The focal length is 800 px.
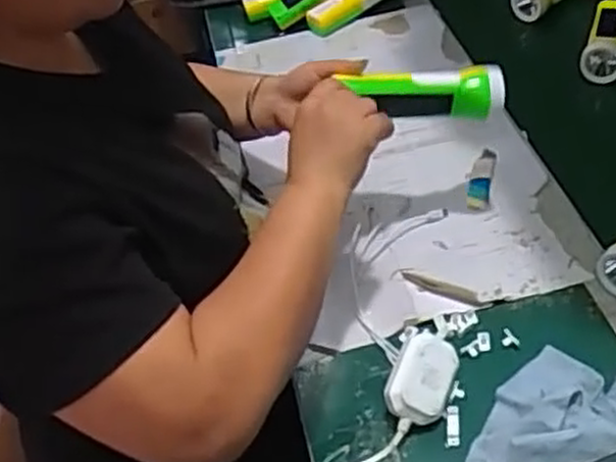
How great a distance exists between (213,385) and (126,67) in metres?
0.364

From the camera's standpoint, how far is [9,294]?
0.540m

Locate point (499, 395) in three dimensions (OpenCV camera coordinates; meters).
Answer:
(0.171, 0.147, 0.711)

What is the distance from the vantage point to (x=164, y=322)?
57.8cm

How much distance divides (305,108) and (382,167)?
284 mm

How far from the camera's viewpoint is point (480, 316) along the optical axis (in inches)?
30.80

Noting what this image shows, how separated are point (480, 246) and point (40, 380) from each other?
47.2cm

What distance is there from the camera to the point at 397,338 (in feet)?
2.584

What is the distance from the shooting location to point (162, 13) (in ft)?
4.554

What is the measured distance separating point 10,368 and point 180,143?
0.264 m

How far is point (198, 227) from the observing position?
0.681 m

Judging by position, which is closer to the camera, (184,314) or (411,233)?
(184,314)

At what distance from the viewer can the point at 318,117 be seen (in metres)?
0.703

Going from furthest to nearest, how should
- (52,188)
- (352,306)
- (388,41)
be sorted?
(388,41) → (352,306) → (52,188)

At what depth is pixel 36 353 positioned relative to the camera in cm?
56.2

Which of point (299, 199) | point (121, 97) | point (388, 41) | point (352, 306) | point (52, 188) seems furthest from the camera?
point (388, 41)

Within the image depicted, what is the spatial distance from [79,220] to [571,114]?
2.296 feet

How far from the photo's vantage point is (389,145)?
1011 mm

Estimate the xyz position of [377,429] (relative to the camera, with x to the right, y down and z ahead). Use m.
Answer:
(0.063, 0.176, 0.717)

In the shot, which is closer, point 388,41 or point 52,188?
point 52,188

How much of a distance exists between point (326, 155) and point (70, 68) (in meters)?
0.224

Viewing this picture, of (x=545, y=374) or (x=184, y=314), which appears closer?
(x=184, y=314)

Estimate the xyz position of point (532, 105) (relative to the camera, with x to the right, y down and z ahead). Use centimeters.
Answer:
(31.6, -17.6, 109.5)
